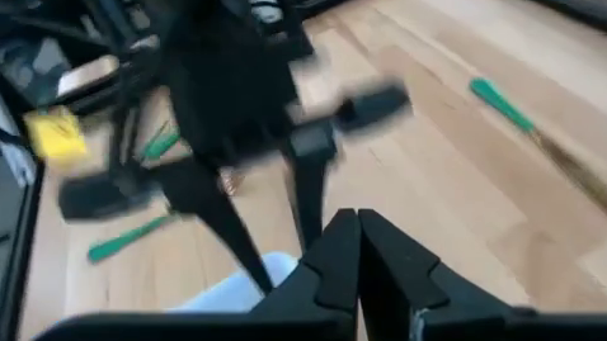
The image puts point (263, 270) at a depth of 22.3 centimeters.
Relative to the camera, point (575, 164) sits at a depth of 36.6 centimeters.
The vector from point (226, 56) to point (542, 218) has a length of 29.5 centimeters.
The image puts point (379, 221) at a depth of 9.4 centimeters.
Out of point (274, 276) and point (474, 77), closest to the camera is point (274, 276).
